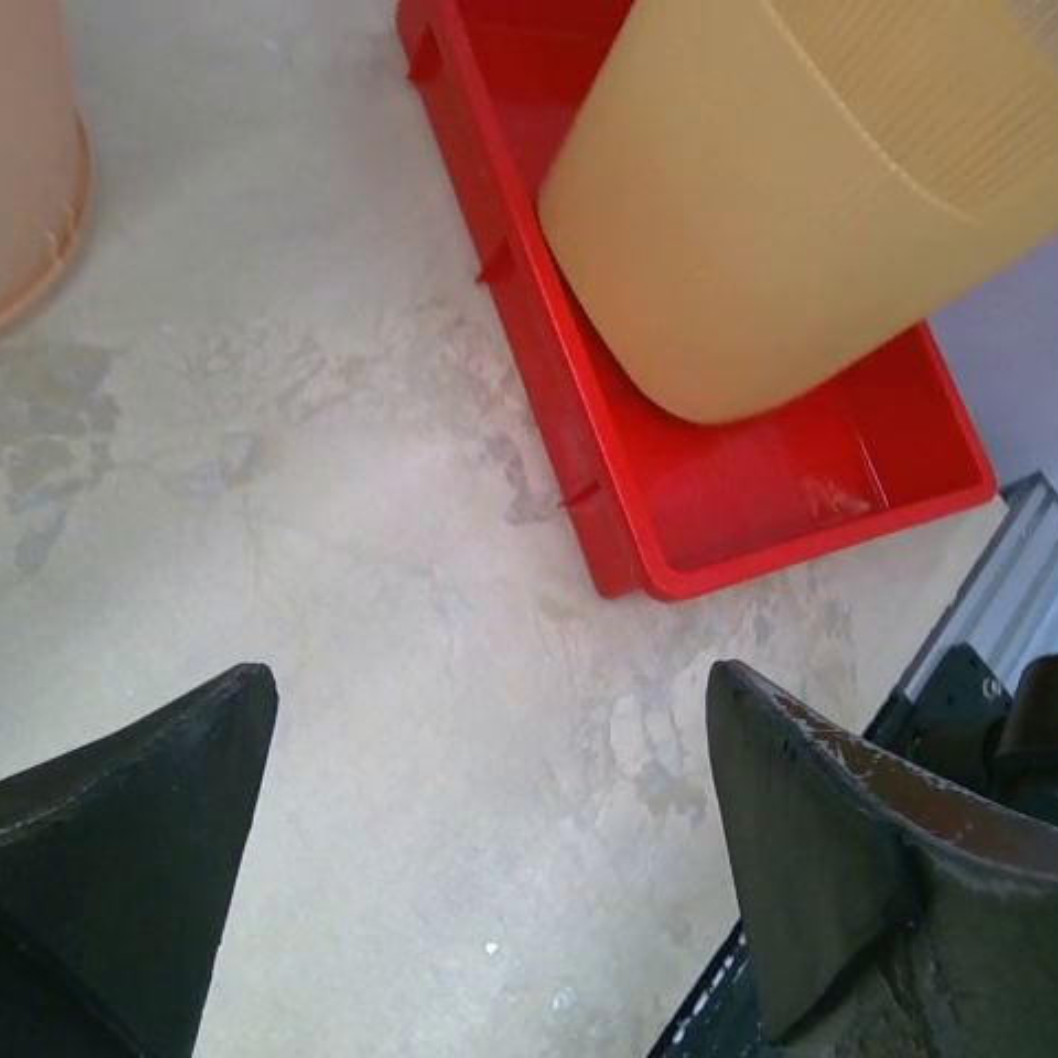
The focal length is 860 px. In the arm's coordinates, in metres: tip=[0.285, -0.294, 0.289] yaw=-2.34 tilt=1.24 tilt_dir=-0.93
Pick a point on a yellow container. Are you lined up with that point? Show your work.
Yellow container: pixel (812, 201)
Where the gripper would land, going straight down: (258, 799)
Error right in the image ≈ 0.181 m
Error up in the image ≈ 0.243 m
Image right, in the arm's axes = (cos(yaw), sin(yaw)) = (cos(-2.34), sin(-2.34)) = (-0.696, -0.718)
Image up, in the arm's axes = (-sin(yaw), cos(yaw)) = (0.718, -0.696)
Move = error right × image right + error up × image up = 0.181 × (-0.696, -0.718) + 0.243 × (0.718, -0.696) = (0.048, -0.299) m
New position = tip + move = (0.285, -0.294) + (0.048, -0.299) = (0.333, -0.593) m
Length of the move = √(0.048² + (-0.299)²) = 0.303 m
Lined up (within 0.02 m)? 0.303 ≥ 0.02, so no
